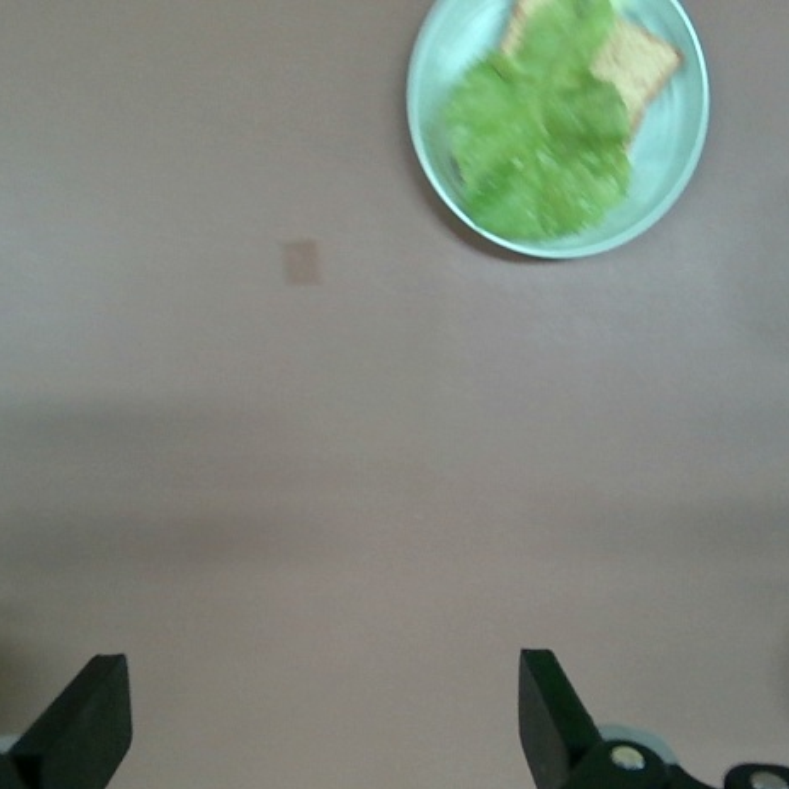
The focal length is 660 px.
distance, fingertips to the plate at x=459, y=33	42.1 cm
